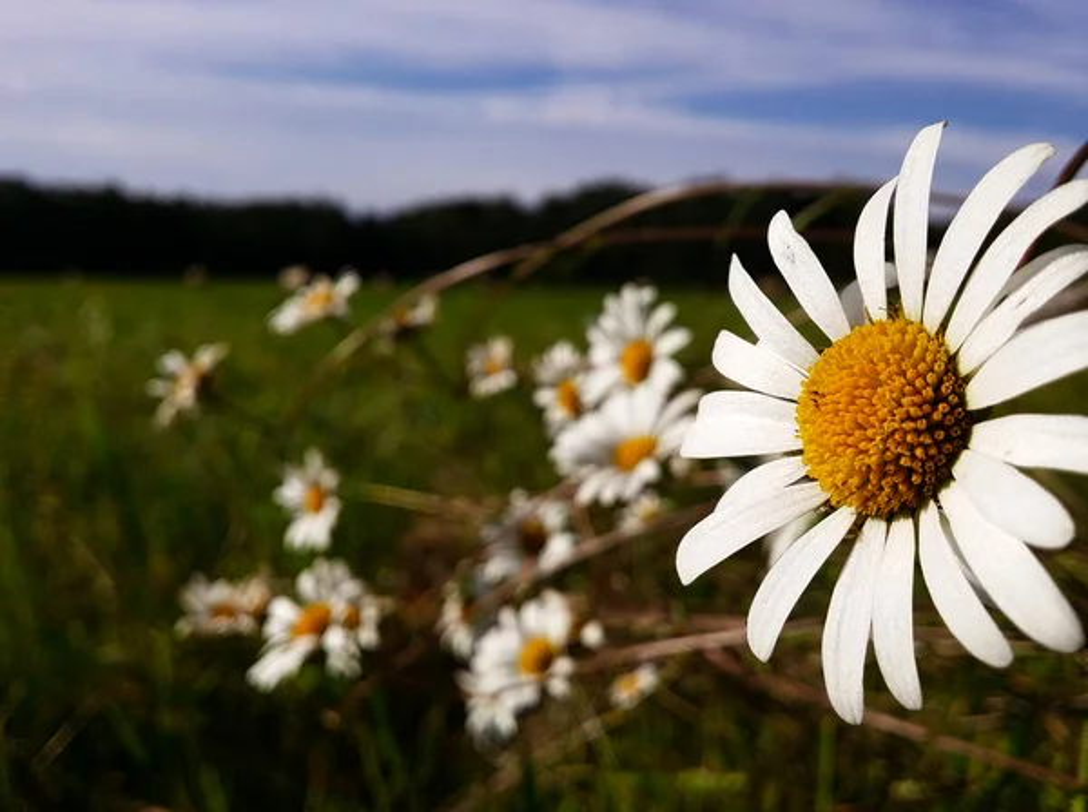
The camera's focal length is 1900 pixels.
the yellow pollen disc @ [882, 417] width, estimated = 0.6 inches
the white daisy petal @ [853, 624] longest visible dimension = 0.6 inches
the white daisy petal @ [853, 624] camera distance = 5.9 inches
